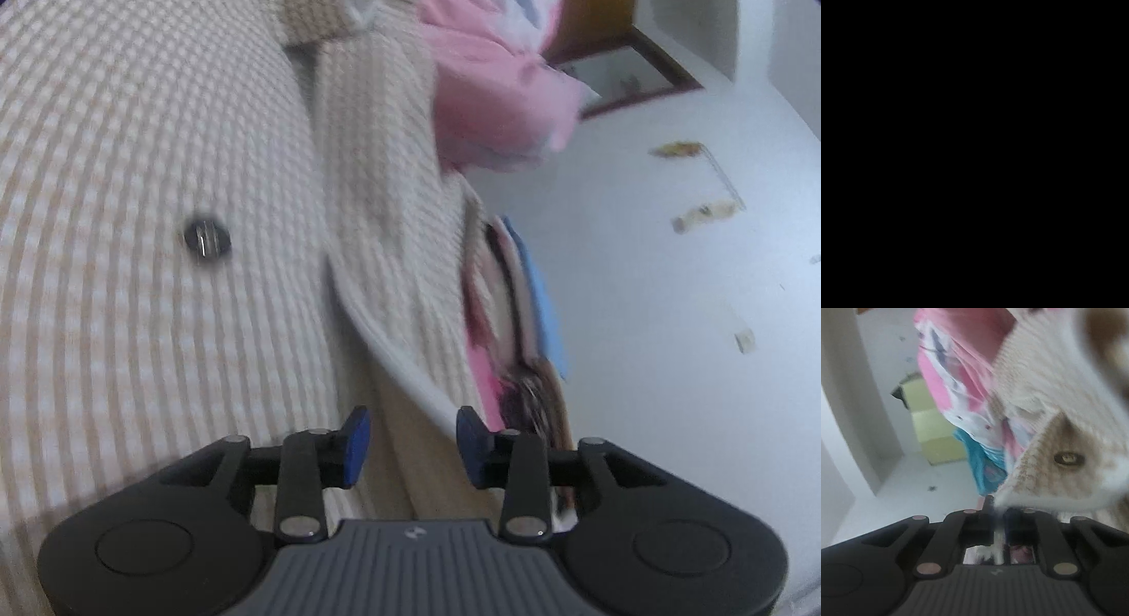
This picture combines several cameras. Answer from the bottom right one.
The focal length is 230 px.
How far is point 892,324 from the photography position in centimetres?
226.1

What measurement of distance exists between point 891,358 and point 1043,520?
2972 millimetres

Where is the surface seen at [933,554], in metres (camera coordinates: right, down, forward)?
(-0.013, 0.029, 0.067)

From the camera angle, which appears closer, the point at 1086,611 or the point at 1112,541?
the point at 1086,611

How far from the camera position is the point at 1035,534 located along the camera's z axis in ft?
0.270

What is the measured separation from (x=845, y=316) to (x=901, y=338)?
0.855 metres

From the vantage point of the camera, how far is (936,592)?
0.170ft

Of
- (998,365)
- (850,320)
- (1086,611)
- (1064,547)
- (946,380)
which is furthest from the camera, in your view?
(850,320)

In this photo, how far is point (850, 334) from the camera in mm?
2283

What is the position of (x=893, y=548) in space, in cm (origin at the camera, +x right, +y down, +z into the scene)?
(-2.7, 2.8, 6.8)

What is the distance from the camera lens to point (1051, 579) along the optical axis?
2.13 inches

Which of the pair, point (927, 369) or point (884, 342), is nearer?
point (927, 369)

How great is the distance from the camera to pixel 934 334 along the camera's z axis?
72.2 cm

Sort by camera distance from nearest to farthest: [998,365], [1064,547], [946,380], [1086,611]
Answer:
[1086,611], [1064,547], [998,365], [946,380]

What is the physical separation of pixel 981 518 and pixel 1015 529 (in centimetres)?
1.5

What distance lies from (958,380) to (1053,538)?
800mm

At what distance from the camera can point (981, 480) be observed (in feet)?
3.660

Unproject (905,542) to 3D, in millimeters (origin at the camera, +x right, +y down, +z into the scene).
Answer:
(-24, 27, 72)

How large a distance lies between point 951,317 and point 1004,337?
0.463 ft

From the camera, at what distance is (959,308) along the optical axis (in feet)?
1.575

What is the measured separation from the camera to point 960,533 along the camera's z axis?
0.082 m

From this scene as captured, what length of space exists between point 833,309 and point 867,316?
1.729 ft
